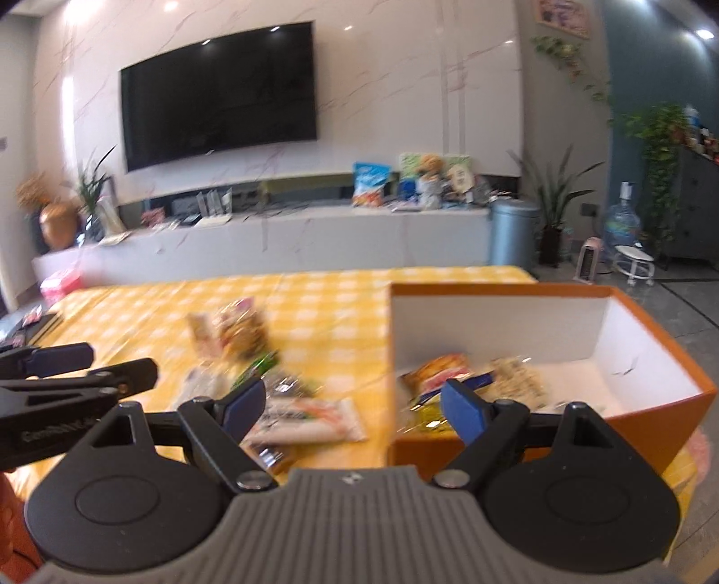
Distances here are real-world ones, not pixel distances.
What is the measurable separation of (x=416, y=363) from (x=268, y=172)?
1.68 m

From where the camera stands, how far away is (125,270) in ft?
5.66

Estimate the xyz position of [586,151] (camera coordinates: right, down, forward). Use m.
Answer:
(1.506, -0.984, 1.648)

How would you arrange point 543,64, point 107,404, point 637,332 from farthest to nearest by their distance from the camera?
1. point 543,64
2. point 637,332
3. point 107,404

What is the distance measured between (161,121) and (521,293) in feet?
6.55

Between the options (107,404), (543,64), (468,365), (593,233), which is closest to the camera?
(107,404)

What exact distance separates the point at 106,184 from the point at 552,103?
2912 millimetres

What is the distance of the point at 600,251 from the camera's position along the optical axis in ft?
4.70

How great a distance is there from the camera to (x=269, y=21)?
52.34 inches

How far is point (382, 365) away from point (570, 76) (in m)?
2.25

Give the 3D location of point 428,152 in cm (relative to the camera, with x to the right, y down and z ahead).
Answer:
(40.7, -82.9, 171.2)

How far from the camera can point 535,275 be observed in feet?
5.23

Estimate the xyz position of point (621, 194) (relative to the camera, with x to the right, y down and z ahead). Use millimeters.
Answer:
(1866, -758, 1720)

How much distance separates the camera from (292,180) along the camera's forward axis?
179.3 cm

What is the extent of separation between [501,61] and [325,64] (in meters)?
1.01

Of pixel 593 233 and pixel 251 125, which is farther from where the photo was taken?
pixel 593 233

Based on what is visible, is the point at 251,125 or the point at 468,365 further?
the point at 251,125

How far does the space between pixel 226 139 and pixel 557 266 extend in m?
2.00

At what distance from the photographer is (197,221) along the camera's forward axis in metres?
1.74

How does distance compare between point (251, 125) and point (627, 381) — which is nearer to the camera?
point (627, 381)

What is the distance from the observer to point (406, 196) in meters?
1.79

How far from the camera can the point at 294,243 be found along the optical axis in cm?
168.1

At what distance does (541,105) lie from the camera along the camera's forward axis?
5.113 ft
